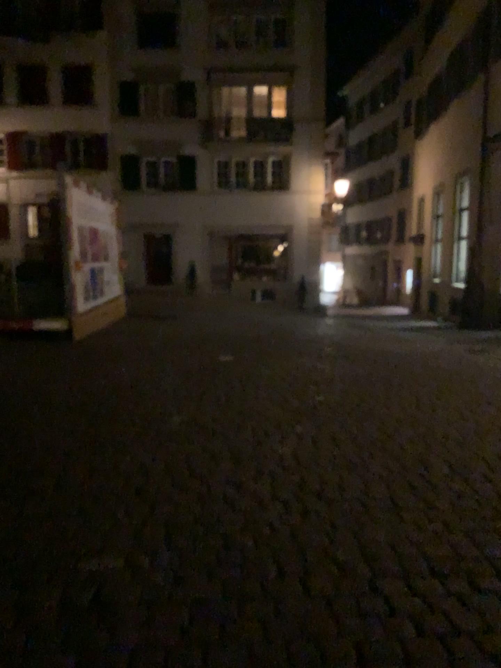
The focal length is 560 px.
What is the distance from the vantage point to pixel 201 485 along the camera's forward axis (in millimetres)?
3363

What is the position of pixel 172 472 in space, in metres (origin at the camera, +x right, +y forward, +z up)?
(-0.49, 3.55, -0.92)

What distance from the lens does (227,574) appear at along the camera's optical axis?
245 centimetres

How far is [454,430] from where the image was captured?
14.7 ft

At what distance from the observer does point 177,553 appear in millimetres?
2619

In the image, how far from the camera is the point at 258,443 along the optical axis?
13.6 feet

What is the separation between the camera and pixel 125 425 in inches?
174

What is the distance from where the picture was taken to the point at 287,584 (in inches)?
93.5

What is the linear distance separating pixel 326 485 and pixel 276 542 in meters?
0.77

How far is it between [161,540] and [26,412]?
93.6 inches

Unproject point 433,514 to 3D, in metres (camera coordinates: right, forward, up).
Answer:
(1.00, 3.06, -1.02)

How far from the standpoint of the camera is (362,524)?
2926 mm

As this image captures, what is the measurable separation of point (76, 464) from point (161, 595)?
60.8 inches

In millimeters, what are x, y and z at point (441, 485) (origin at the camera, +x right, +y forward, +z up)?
(1169, 3438, -969)

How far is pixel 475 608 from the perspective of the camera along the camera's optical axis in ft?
7.41
